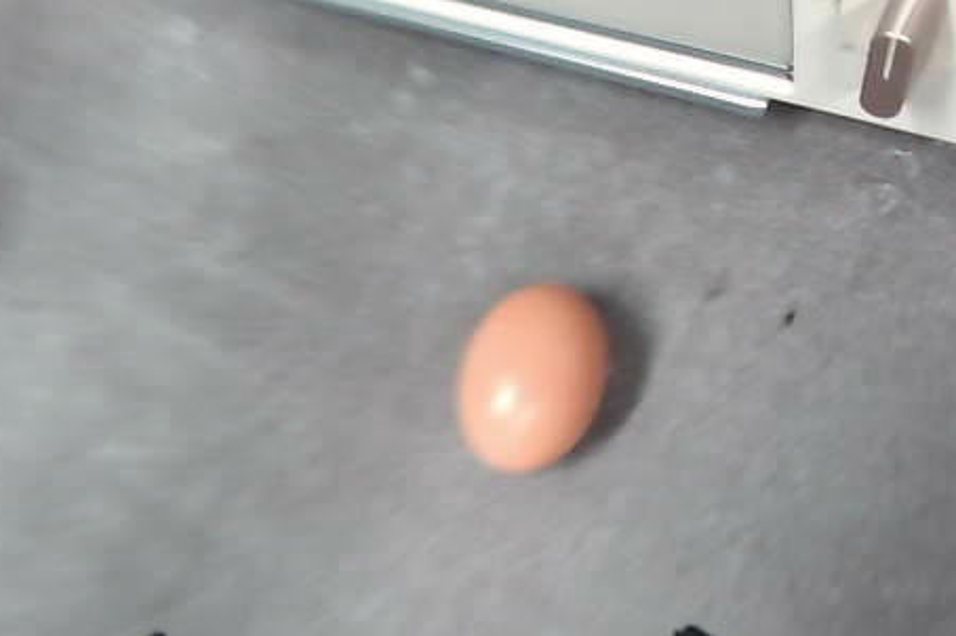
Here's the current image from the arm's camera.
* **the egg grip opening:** 1.8 inches.
